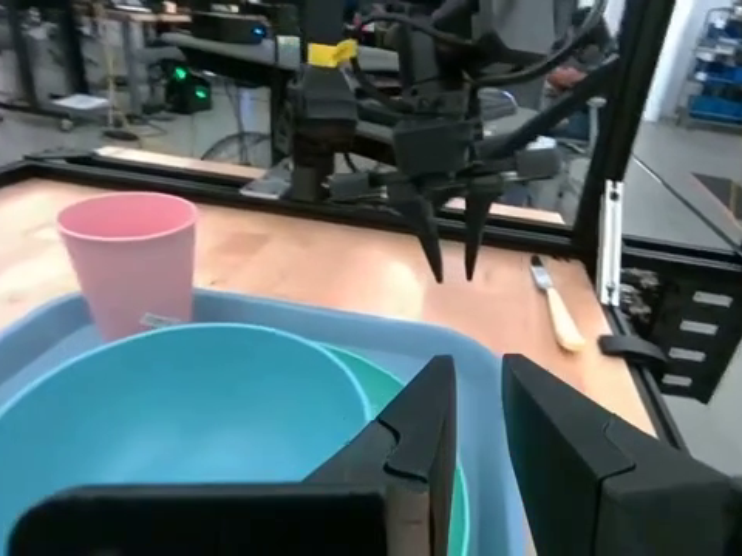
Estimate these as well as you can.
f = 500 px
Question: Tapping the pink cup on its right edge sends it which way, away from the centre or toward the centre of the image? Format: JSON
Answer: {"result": "away from the centre"}

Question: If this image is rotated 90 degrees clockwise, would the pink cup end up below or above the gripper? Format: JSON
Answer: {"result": "above"}

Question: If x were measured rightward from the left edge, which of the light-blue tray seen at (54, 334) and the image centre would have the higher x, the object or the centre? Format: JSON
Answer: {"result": "the centre"}

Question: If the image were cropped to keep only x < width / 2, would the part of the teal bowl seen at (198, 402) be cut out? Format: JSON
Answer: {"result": "no"}

